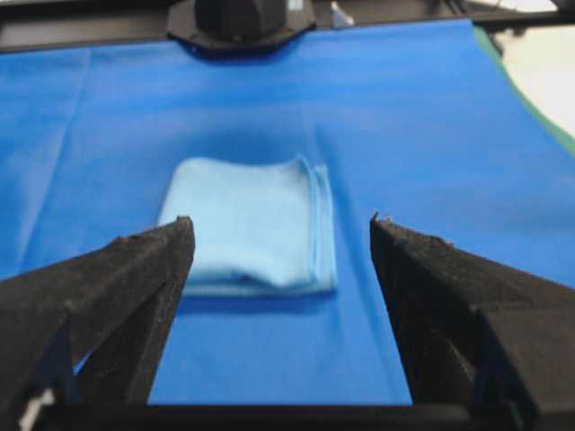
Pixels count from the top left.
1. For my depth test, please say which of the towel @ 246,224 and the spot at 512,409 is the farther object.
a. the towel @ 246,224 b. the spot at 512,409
a
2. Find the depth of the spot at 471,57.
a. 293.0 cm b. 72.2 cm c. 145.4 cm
b
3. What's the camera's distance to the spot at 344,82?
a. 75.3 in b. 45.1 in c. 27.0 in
c
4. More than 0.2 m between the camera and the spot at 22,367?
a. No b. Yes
a
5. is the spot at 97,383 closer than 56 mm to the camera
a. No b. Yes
a
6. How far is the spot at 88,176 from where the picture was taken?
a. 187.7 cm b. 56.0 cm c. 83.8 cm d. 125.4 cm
b
